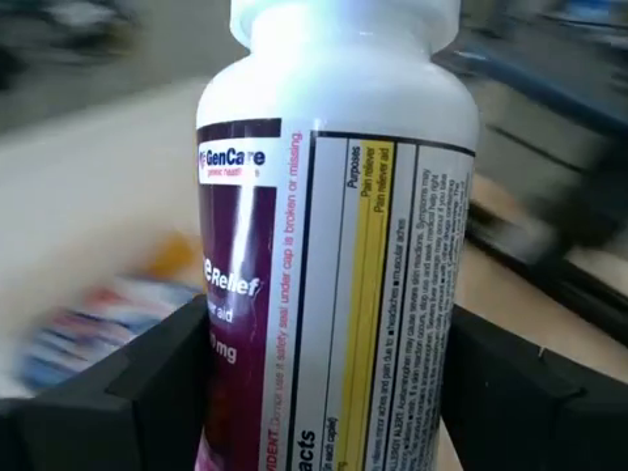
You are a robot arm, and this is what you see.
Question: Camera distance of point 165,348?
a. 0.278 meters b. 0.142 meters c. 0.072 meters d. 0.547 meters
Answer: c

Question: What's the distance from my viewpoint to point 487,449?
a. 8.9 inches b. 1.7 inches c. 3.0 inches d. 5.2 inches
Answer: c

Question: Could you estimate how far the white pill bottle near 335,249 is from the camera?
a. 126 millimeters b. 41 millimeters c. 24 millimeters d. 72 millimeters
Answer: d

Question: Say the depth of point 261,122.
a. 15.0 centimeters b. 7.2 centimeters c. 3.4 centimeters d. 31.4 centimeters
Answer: b

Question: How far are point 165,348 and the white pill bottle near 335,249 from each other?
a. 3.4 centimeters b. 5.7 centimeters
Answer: a

